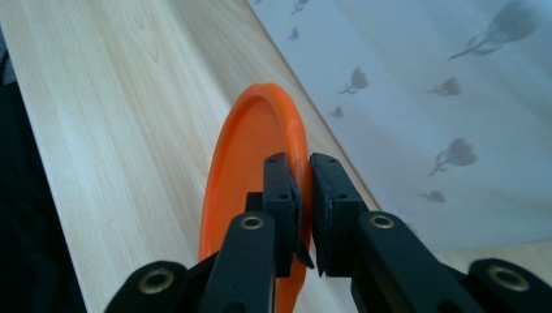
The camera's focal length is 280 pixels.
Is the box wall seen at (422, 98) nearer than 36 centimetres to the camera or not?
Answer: yes
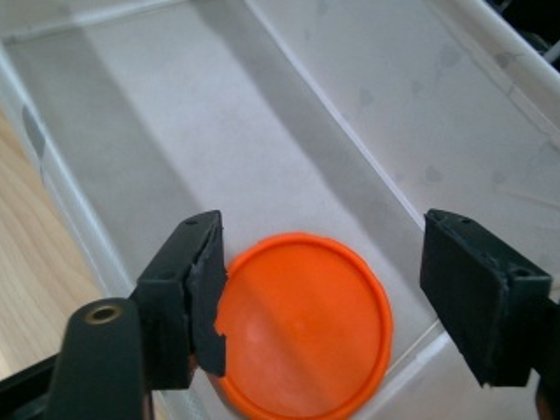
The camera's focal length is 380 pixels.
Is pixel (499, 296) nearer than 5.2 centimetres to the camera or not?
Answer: no
